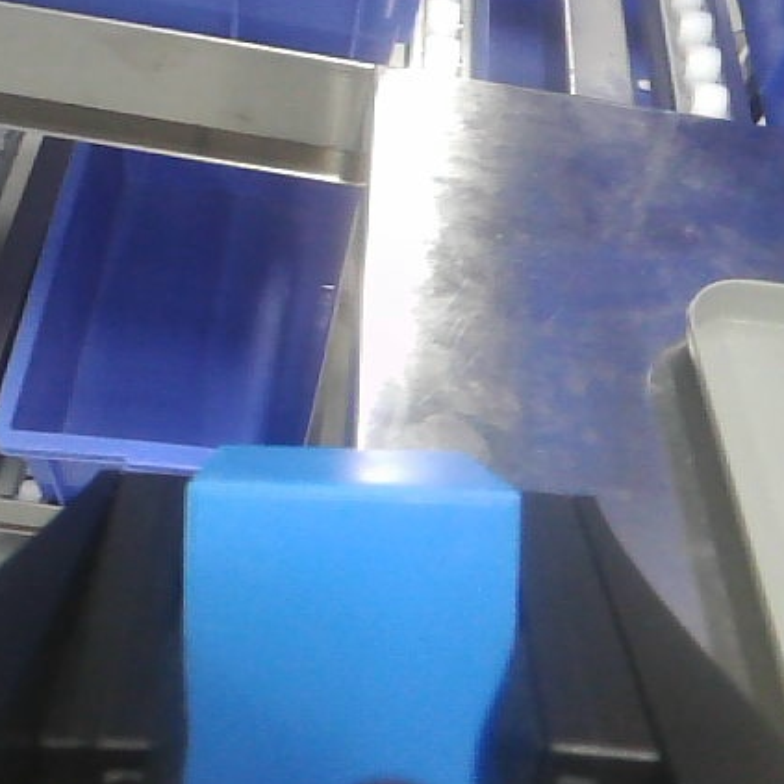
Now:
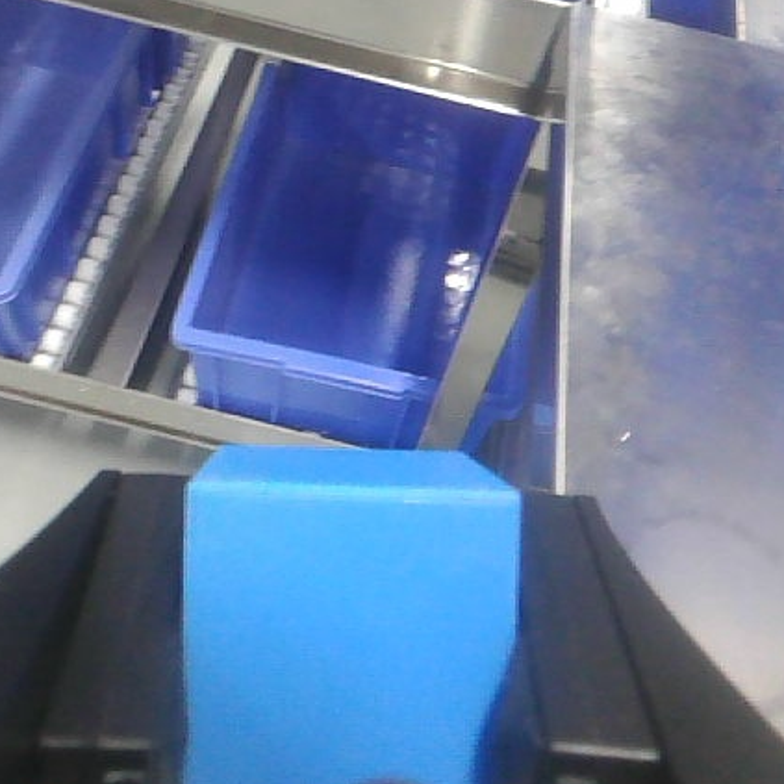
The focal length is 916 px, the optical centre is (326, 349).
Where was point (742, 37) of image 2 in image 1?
[572, 91]
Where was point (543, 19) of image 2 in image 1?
[349, 83]
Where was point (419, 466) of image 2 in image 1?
moved
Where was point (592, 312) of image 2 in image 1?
hidden
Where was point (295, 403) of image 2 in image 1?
hidden
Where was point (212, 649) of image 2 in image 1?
moved
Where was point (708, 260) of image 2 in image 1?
[536, 408]
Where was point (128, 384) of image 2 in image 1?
out of view
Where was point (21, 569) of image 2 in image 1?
on the gripper
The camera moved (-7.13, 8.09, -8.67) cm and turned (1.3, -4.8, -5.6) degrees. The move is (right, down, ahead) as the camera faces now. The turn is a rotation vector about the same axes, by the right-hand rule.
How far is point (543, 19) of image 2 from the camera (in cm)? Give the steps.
In image 1: (349, 83)
Lens distortion: small
Without the rotation = (349, 83) rotated by (-1.3, 4.8, 5.6) degrees = (451, 111)
Disparity in x = 451 - 543 = -92 px
Pixels from centre = 451 - 326 = 125 px
Depth = (focal length * move right - pixels from centre * move ahead) / disparity = (916 * (-7.13) - 125 * (-8.67)) / (-92) = (-6531.08 - (-1083.75)) / (-92) = -5447.33 / (-92) = 59.2 cm
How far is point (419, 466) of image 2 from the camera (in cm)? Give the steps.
In image 1: it moved, so can't triangulate
Depth ≈ 10.5 cm
